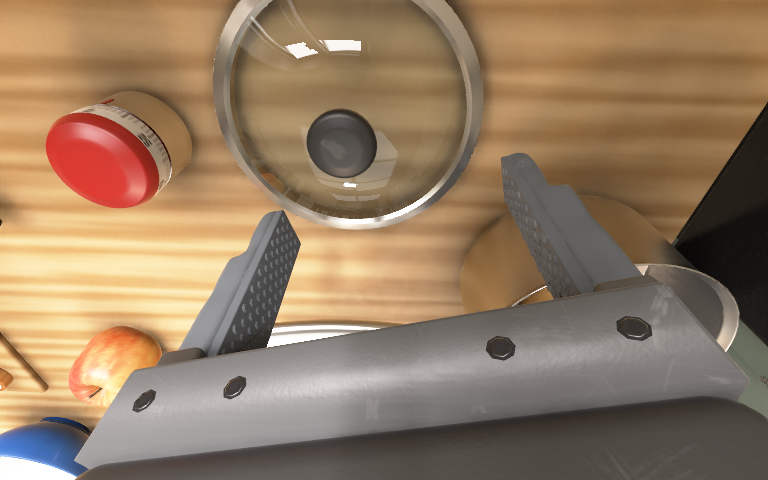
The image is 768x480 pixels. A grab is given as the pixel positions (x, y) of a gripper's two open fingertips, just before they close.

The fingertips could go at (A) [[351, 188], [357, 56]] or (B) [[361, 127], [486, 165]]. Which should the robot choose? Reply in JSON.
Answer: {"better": "A", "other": "finger_hits_object"}

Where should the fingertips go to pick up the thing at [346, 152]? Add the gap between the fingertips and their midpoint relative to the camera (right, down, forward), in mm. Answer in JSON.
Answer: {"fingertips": [[298, 112], [392, 144]], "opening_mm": 62, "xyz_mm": [-24, -71, 228]}

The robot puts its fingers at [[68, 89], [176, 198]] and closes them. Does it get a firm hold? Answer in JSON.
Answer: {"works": true}

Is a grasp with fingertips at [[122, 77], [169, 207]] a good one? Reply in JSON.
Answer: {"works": true}

